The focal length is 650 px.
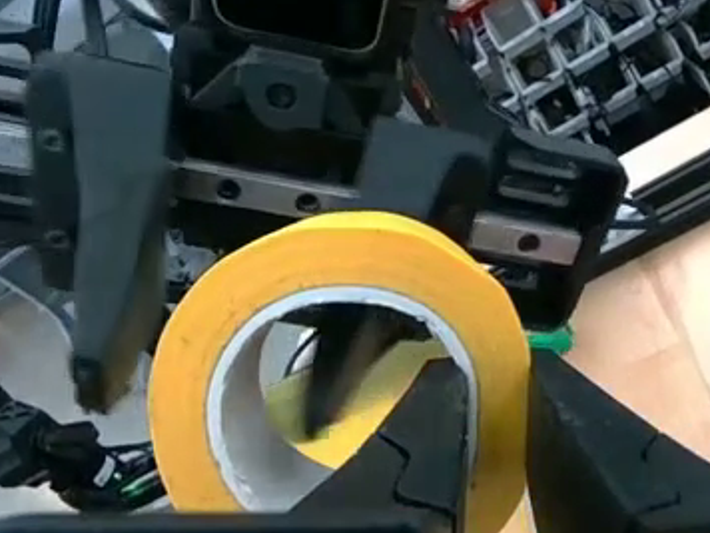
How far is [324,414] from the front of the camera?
122 mm

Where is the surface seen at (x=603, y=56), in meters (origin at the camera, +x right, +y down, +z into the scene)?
(0.845, -0.713, 2.118)

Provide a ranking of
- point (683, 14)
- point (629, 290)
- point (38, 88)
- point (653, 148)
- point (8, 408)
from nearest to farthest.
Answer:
point (38, 88) < point (629, 290) < point (653, 148) < point (8, 408) < point (683, 14)

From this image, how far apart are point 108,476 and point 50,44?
747mm

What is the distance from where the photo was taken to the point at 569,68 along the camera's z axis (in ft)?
7.00

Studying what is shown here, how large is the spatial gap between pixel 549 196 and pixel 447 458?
0.12 metres

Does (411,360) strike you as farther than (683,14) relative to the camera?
No

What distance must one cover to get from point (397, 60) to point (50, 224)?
9.7 centimetres

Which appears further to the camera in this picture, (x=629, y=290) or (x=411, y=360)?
(x=629, y=290)

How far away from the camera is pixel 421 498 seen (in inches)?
2.36

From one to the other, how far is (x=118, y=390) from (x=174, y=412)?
0.048ft

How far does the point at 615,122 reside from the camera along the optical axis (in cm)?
220.4

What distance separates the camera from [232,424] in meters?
0.11

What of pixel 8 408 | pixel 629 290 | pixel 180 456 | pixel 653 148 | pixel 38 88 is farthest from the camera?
pixel 8 408

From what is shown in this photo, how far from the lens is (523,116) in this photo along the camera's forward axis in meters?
2.21

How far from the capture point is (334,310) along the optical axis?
0.12 metres

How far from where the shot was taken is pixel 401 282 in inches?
3.89

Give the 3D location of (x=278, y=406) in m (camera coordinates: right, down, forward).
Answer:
(-0.014, 0.026, 0.121)

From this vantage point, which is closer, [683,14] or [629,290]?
[629,290]

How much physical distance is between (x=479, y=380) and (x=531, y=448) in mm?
13

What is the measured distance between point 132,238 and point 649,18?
2317 millimetres

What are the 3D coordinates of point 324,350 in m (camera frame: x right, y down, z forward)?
(-0.005, 0.015, 0.120)

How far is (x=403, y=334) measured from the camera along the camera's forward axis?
11.9 cm
